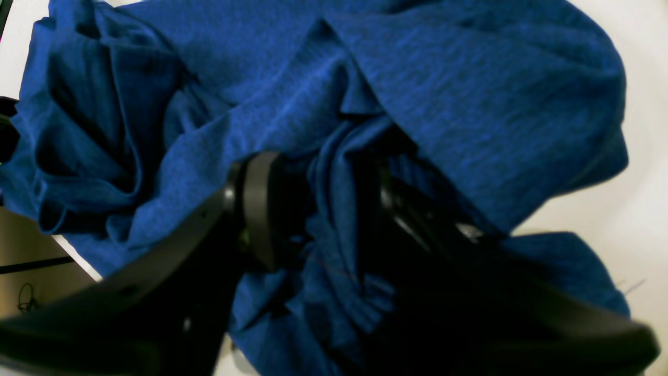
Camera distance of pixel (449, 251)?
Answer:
66 mm
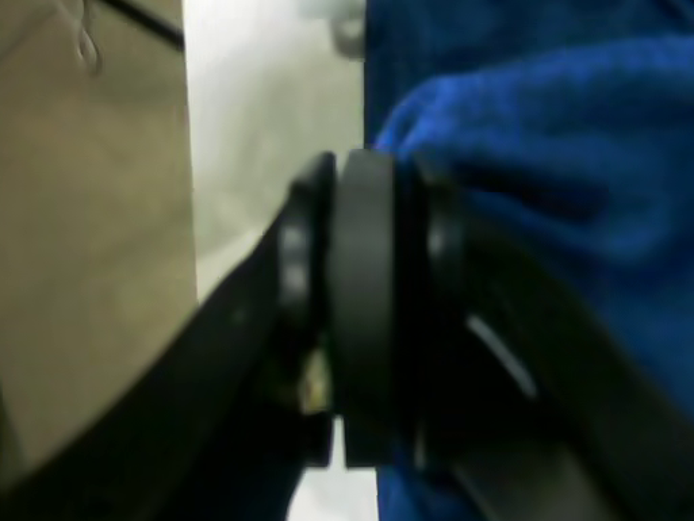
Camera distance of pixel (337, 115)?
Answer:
218 mm
